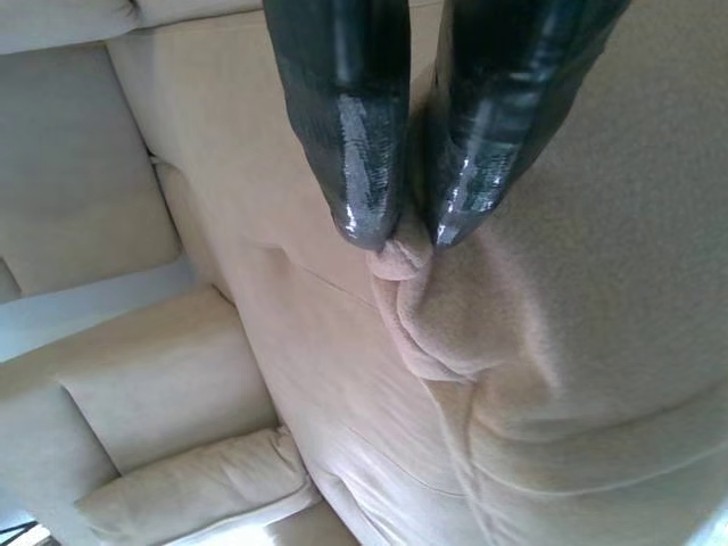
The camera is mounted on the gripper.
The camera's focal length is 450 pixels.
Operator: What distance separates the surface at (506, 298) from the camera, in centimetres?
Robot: roughly 11.5 cm
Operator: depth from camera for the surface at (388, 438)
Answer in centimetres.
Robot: roughly 63.6 cm
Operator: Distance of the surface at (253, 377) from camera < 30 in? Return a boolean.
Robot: false
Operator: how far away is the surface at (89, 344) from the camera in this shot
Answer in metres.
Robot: roughly 0.948 m
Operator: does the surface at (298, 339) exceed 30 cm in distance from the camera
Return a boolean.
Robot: true
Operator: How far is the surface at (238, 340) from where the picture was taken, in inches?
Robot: roughly 39.0 in
